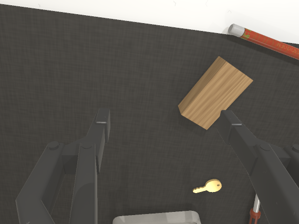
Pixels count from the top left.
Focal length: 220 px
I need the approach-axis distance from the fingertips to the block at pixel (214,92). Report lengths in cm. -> About 10.3 centimetres.
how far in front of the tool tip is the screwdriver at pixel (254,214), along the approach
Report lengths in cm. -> About 10.4 centimetres.
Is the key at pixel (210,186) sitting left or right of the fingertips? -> Right.
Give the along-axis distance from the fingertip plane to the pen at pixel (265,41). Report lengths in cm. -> About 11.7 centimetres.
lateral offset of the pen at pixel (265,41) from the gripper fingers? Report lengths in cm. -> 12.0 centimetres to the right.
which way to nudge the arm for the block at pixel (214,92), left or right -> Right.
